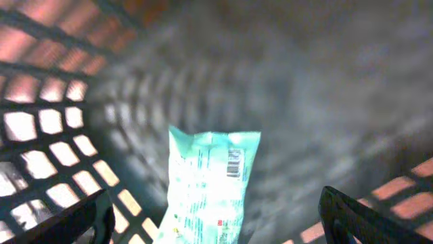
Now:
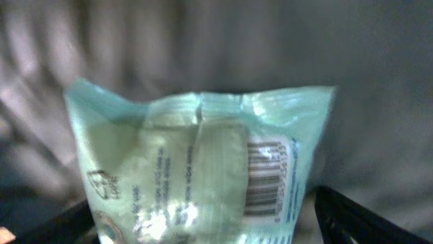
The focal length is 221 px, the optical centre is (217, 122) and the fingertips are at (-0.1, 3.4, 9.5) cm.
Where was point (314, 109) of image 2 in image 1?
[253, 140]
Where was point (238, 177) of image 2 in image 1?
[224, 161]
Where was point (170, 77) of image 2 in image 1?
[200, 125]
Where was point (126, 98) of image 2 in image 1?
[185, 133]
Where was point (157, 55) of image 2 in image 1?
[194, 117]
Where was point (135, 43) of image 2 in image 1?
[186, 112]
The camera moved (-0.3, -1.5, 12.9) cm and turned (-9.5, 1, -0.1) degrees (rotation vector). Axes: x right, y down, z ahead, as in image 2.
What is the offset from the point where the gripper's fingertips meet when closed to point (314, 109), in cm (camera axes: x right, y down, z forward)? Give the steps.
In image 1: (253, 140)
Lens distortion: small
Without the rotation = (253, 140) rotated by (9.5, -1, 0.1) degrees = (249, 103)
Disparity in x = 249 - 314 = -65 px
Pixels from centre = 249 - 217 = 32 px
Depth = (focal length · move right - pixels from centre · move ahead) / disparity = (221 · (-0.3) - 32 · 12.9) / (-65) = (-66.3 - 412.8) / (-65) = -479.1 / (-65) = 7.4 cm
Right of the camera = (x - centre x) · depth / focal length = (314 - 217) · 7.4 / 221 = 3.2 cm
Down from the camera = (y - centre y) · depth / focal length = (109 - 122) · 7.4 / 221 = -0.4 cm
From the fingertips = (right, down, depth) - fingertips = (3.2, -0.4, 7.4) - (-0.1, 3.4, 9.5) = (3.3, -3.8, -2.1) cm
Would closing now pinch that exact spot? no
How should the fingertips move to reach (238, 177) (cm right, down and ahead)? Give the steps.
In image 1: (224, 161)
Lens distortion: small
Without the rotation = (224, 161) rotated by (9.5, -1, 0.1) degrees = (220, 124)
Disparity in y = 124 - 177 = -53 px
Pixels from centre = 124 - 122 = 2 px
Depth = (focal length · move down - pixels from centre · move ahead) / disparity = (221 · (-1.5) - 2 · 12.9) / (-53) = (-331.5 - 25.8) / (-53) = -357.3 / (-53) = 6.7 cm
Right of the camera = (x - centre x) · depth / focal length = (238 - 217) · 6.7 / 221 = 0.6 cm
Down from the camera = (y - centre y) · depth / focal length = (177 - 122) · 6.7 / 221 = 1.7 cm
From the fingertips = (right, down, depth) - fingertips = (0.6, 1.7, 6.7) - (-0.1, 3.4, 9.5) = (0.7, -1.7, -2.8) cm
Would closing now pinch that exact spot? no
